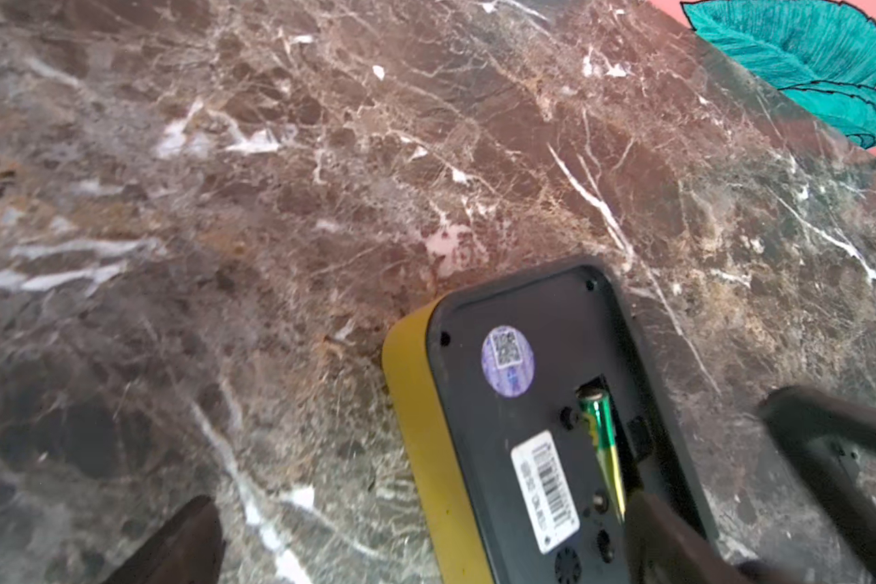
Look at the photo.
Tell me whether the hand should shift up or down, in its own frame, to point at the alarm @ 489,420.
down

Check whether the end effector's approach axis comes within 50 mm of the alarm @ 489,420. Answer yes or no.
Yes

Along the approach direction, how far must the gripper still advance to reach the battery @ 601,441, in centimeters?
6

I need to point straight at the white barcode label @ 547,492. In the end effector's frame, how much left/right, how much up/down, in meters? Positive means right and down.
[+0.04, +0.05]

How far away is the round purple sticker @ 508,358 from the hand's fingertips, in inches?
3

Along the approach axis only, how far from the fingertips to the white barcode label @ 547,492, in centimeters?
4

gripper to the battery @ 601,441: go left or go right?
right

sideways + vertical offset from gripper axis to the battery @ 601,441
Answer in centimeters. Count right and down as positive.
[+7, +5]

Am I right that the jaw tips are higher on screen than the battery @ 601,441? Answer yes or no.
No

